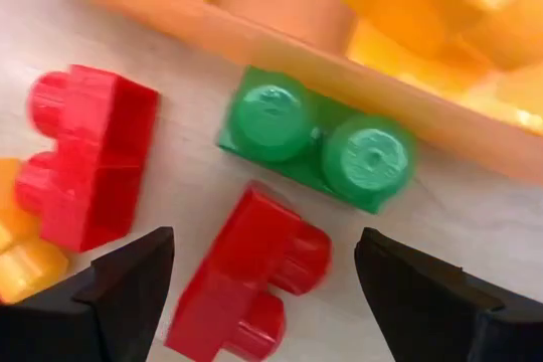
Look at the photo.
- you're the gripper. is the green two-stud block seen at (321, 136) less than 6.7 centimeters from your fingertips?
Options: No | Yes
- Yes
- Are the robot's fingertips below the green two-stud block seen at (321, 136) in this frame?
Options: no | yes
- yes
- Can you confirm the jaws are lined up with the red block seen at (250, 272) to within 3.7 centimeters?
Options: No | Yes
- Yes
